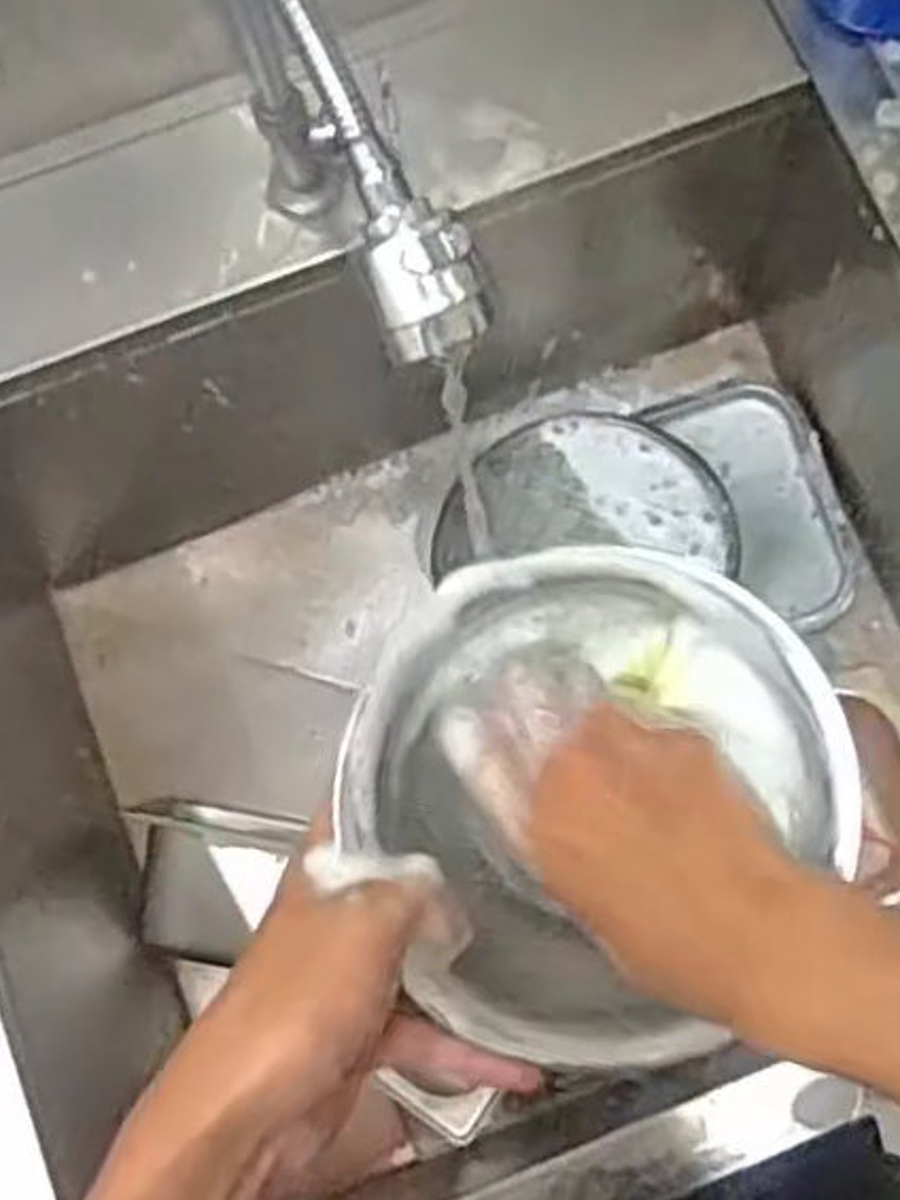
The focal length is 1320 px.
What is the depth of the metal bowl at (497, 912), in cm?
47.1
